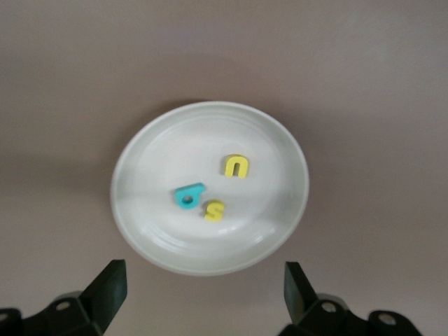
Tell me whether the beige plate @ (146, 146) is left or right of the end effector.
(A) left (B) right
(A)
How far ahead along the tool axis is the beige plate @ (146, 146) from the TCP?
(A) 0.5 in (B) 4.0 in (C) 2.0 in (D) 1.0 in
(B)
